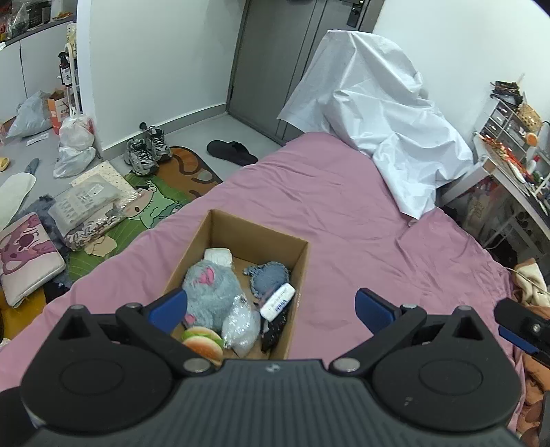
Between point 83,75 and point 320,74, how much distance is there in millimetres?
1042

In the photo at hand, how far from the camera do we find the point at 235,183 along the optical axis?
521mm

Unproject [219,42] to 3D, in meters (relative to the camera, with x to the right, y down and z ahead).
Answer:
(-0.296, -1.062, 1.147)

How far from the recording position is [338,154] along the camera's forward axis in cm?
67.9

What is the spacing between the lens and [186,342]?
0.254 m

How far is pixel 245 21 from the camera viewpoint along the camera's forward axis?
1131 mm

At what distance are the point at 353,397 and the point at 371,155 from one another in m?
0.765

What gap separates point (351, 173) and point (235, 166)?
2.441 ft

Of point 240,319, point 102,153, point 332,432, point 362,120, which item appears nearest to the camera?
point 332,432

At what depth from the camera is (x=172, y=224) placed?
0.423 meters

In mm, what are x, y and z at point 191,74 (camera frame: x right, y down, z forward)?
(-443, -861, 1185)

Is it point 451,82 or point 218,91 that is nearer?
point 451,82

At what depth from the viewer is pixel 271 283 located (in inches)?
14.63

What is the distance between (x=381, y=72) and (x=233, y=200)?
0.686 m

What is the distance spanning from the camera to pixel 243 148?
127.4 centimetres

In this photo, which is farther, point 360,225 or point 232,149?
point 232,149

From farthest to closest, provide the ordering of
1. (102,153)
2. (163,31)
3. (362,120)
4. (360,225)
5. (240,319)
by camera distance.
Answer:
(102,153)
(163,31)
(362,120)
(360,225)
(240,319)

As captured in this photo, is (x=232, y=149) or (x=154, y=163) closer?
(x=154, y=163)

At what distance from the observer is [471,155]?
615 mm

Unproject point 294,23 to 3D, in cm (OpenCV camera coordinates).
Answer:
(11.8, -105.3, 99.4)

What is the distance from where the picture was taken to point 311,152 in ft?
2.159

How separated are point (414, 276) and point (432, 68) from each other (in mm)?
896

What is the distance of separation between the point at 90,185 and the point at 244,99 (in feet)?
3.443
